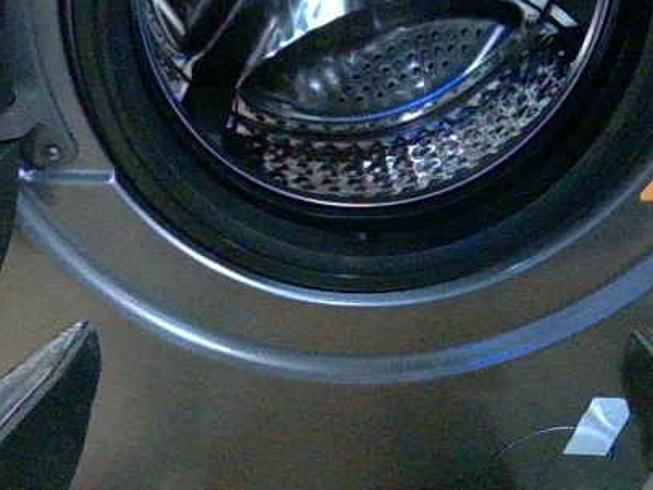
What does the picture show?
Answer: A close view of the front of an open washing machine, with its shiny metal drum visible and dark gripper fingers at the edges.
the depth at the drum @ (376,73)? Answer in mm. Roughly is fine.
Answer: 782 mm.
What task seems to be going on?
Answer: Probably loading or unloading a washing machine
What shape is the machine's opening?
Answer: Round
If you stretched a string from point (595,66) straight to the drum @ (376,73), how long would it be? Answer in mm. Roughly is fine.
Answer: 373 mm.
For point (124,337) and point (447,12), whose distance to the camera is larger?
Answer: Point (447,12).
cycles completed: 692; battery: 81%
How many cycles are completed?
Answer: 692 cycles
